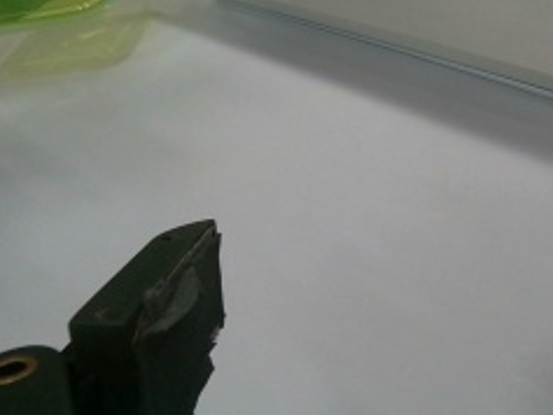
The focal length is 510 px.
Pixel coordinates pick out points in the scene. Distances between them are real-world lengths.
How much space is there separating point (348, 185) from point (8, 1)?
0.36 m

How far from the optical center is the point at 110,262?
280 millimetres

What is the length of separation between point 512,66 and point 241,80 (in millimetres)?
179

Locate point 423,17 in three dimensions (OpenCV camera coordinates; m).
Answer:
(0.096, -0.125, 0.325)

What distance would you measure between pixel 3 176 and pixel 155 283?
1.059 feet

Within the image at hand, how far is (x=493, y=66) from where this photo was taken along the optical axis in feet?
0.92

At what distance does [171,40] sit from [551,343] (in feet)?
1.18

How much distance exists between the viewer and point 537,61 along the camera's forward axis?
26.5cm

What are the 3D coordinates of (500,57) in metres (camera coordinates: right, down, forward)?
(0.128, -0.086, 0.276)

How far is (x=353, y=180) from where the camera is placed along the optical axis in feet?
0.88

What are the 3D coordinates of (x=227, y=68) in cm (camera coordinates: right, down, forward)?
(-3.3, -9.9, 37.6)

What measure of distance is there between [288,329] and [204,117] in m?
0.17

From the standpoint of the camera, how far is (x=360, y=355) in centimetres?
20.3

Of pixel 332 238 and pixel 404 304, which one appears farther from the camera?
pixel 332 238

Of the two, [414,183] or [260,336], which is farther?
[414,183]

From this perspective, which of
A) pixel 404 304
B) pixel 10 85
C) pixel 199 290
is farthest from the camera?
pixel 10 85

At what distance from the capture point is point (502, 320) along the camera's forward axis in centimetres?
19.3

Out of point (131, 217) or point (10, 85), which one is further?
point (10, 85)

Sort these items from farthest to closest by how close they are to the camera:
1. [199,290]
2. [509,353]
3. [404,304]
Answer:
[404,304] → [509,353] → [199,290]

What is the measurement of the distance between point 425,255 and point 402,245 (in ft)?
0.04

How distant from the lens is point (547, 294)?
7.63 inches

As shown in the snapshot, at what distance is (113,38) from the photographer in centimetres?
44.9

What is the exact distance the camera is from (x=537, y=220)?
8.58 inches
